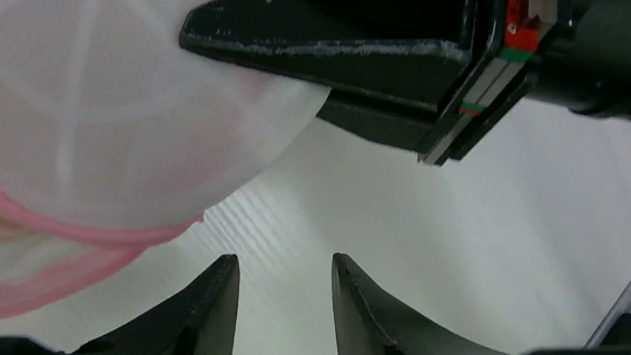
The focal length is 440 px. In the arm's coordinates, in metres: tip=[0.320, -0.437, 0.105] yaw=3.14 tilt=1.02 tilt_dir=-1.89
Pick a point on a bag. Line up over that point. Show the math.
Bag: at (86, 108)
Going straight down, the gripper lands at: (213, 257)
Offset right in the picture ≈ -0.063 m
Offset up in the picture ≈ 0.048 m
Picture right, in the arm's axes = (cos(yaw), sin(yaw)) = (cos(3.14), sin(3.14)) = (-1.000, 0.002)
Picture up, in the arm's axes = (-sin(yaw), cos(yaw)) = (-0.002, -1.000)
Move = offset right · picture right + offset up · picture up = -0.063 · (-1.000, 0.002) + 0.048 · (-0.002, -1.000) = (0.063, -0.048) m
Goal = tip + move = (0.320, -0.437) + (0.063, -0.048) = (0.383, -0.485) m
Distance to move = √(0.063² + (-0.048)²) = 0.079 m
Lined up before the move (within 0.02 m)? 0.079 ≥ 0.02, so no
